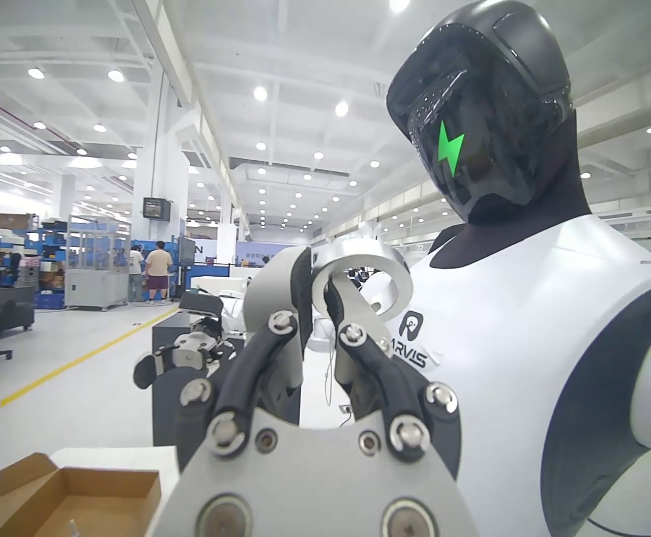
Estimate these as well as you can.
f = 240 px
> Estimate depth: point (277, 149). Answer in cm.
691
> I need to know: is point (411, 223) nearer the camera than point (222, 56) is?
no
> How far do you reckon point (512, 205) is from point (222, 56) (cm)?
606
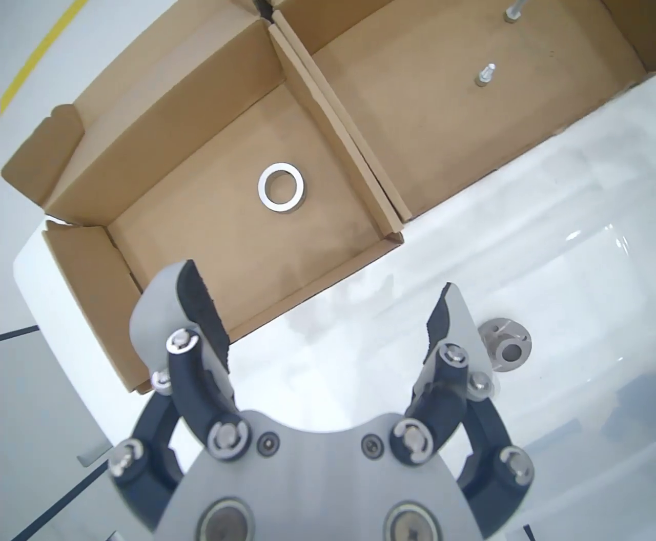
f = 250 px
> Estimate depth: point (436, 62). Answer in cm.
23
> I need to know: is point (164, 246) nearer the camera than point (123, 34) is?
yes
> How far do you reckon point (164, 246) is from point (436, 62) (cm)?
36
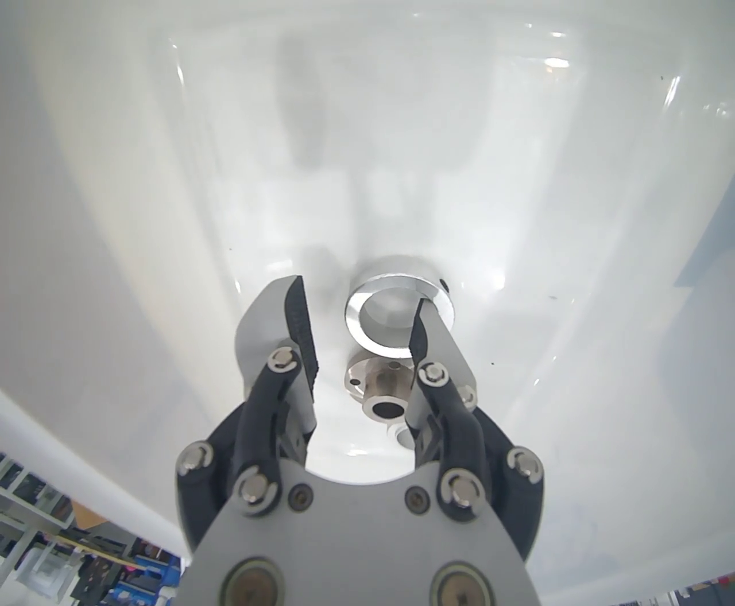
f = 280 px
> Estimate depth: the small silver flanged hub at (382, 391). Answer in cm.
15
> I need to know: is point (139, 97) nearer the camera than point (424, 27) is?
no
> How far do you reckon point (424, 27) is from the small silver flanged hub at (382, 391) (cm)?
15
